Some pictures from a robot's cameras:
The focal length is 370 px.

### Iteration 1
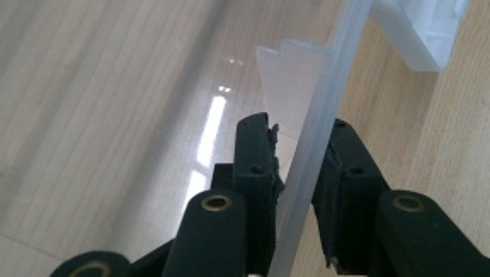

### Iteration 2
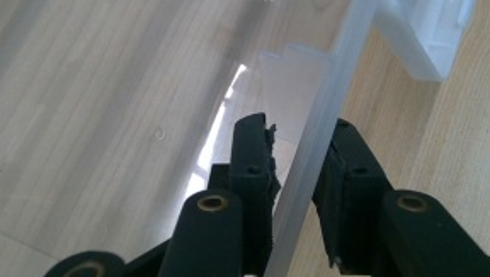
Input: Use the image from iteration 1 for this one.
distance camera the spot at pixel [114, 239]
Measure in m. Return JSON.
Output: {"estimate_m": 0.178}
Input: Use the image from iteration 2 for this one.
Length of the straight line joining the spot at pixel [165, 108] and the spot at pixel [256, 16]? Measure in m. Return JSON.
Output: {"estimate_m": 0.068}
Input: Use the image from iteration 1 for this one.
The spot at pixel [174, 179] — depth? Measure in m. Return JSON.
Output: {"estimate_m": 0.181}
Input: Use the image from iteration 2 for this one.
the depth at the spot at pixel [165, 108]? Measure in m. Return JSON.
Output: {"estimate_m": 0.188}
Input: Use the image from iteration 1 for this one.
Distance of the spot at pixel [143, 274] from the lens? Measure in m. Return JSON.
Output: {"estimate_m": 0.066}
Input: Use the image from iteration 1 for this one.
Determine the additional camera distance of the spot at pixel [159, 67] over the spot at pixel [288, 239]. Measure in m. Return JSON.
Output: {"estimate_m": 0.109}
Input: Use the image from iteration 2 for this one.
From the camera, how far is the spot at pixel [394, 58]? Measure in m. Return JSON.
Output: {"estimate_m": 0.183}
